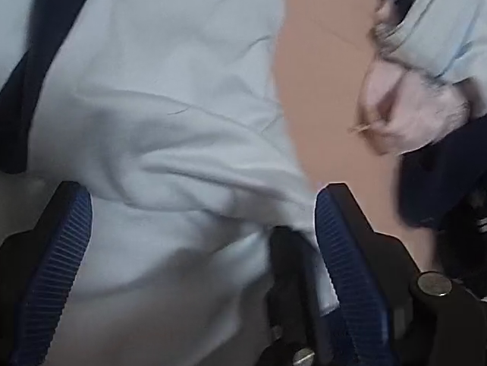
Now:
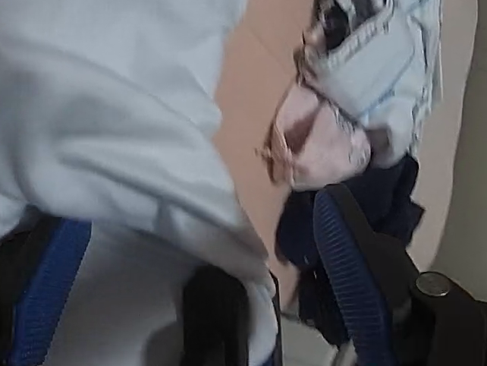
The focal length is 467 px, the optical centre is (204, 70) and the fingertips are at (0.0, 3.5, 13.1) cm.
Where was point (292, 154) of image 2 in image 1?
[384, 124]
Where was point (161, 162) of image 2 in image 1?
[221, 158]
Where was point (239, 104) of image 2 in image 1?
[314, 93]
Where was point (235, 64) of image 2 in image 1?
[299, 61]
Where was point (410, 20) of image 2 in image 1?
out of view
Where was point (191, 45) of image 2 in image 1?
[238, 58]
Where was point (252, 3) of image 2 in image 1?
[289, 9]
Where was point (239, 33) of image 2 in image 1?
[286, 36]
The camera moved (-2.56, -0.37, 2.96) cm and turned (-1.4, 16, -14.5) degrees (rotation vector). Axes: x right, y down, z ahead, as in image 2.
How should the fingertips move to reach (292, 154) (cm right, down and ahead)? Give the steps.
Match in image 1: (384, 124)
Lens distortion: too large to triangulate
Estimated depth ≈ 23.7 cm
Right of the camera ≈ 4.6 cm
Down from the camera ≈ 4.4 cm
From the fingertips = (right, down, depth) − fingertips = (4.6, 4.4, 23.7) − (0.0, 3.5, 13.1) = (4.6, 0.9, 10.6) cm
Would closing now pinch that exact spot? no
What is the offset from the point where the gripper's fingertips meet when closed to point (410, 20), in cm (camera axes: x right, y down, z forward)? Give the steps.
Match in image 1: out of view, so can't triangulate
Estimated depth ≈ 32.8 cm
Right of the camera ≈ 15.6 cm
Down from the camera ≈ -3.8 cm
From the fingertips = (right, down, depth) − fingertips = (15.6, -3.8, 32.8) − (0.0, 3.5, 13.1) = (15.6, -7.3, 19.7) cm
Would closing now pinch that exact spot? no
